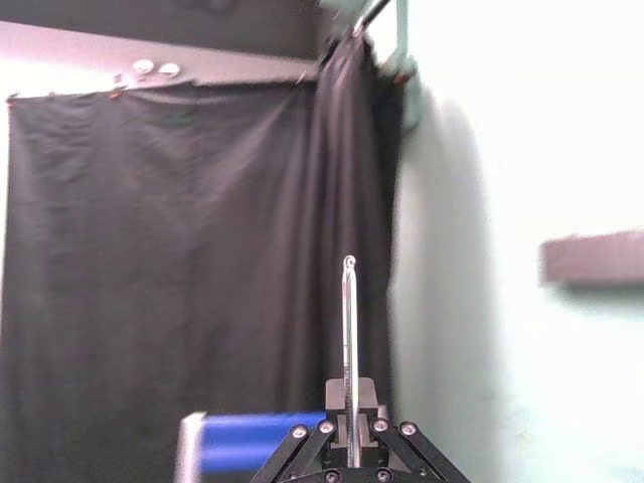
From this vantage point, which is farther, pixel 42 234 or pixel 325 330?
pixel 42 234

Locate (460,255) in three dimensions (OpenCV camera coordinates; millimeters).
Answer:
(376, 20, 1107)

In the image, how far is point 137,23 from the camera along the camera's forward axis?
1.583 m

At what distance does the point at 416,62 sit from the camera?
135.1 cm

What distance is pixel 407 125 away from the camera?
138.5cm

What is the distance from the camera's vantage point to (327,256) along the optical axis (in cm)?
110.9

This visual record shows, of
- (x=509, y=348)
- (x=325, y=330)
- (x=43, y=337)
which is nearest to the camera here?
(x=509, y=348)

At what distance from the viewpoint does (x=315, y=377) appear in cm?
112.7

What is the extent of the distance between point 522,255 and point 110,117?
4.671ft

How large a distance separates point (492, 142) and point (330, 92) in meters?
0.518

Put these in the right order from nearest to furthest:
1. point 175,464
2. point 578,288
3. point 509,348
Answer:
point 578,288 < point 509,348 < point 175,464

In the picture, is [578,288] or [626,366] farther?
[578,288]

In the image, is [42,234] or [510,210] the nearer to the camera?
[510,210]

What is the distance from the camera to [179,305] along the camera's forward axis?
128.9 centimetres

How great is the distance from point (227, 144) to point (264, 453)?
3.454 feet

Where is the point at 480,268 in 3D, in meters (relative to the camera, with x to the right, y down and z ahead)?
(0.397, 0.052, 1.017)

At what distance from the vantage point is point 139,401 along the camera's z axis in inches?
49.38

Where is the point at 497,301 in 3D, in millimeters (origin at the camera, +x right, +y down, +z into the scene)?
(415, 129, 954)

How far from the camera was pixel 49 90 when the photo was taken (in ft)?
4.918

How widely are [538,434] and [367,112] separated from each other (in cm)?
88.6

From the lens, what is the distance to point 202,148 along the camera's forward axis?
1.368 metres

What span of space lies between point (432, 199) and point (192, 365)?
930mm

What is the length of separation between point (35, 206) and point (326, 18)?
1350mm
